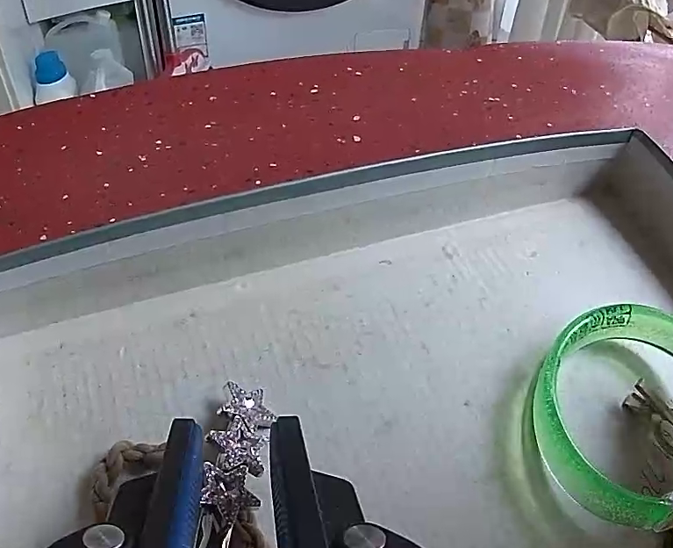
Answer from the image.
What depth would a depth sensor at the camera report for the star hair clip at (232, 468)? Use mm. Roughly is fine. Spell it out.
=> One hundred thirty-four millimetres
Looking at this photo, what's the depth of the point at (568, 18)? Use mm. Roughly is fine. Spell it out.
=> Nine hundred sixty-six millimetres
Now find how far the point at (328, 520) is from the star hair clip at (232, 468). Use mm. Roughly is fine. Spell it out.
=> Sixty millimetres
